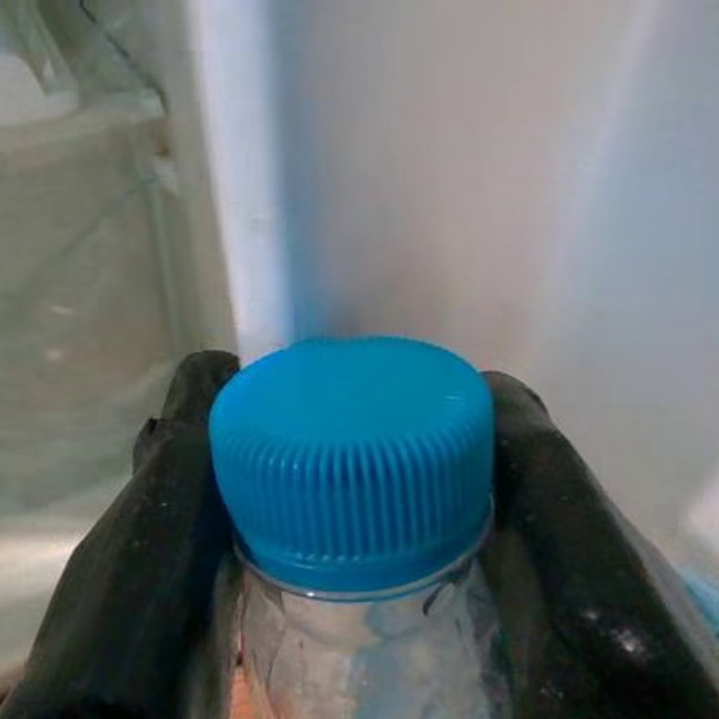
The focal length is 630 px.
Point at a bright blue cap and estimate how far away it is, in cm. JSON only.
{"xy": [351, 441], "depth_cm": 6.1}
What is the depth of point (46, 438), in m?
0.342
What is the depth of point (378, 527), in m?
0.061
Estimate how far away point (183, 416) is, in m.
0.077
